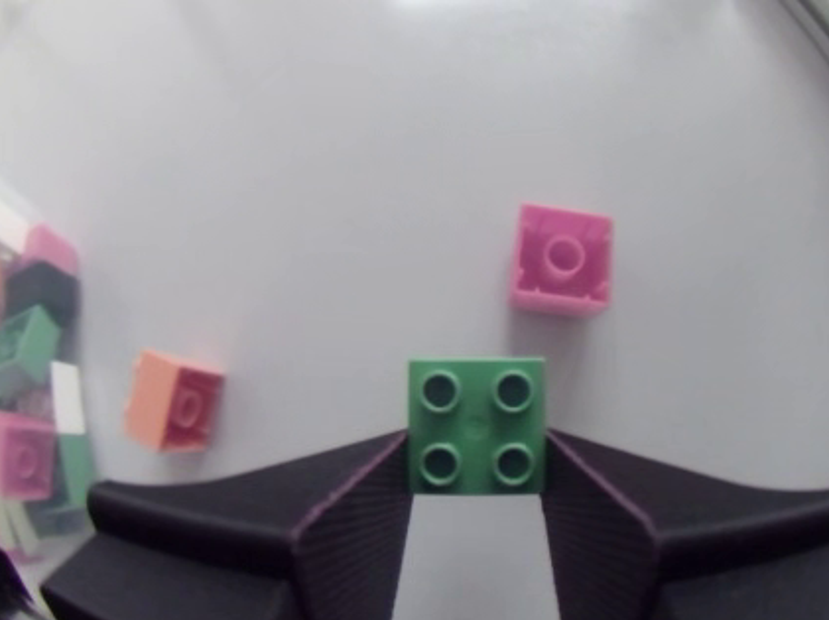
Q1. What's the green brick located at (477, 422)'s width, in mm?
A1. Approximately 29 mm

Q2. What is the direct line distance between the green brick located at (477, 422) and the pink brick located at (564, 258), in mm?
A2. Approximately 71 mm

